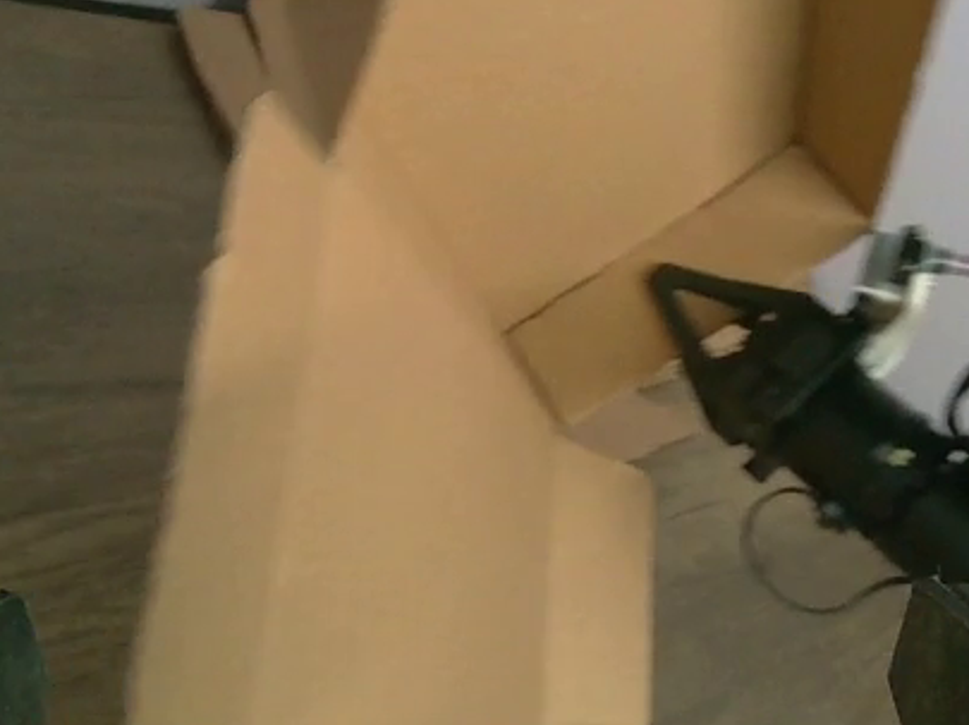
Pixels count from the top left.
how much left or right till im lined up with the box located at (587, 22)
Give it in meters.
right 0.04 meters
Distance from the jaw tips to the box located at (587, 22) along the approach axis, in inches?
10 inches
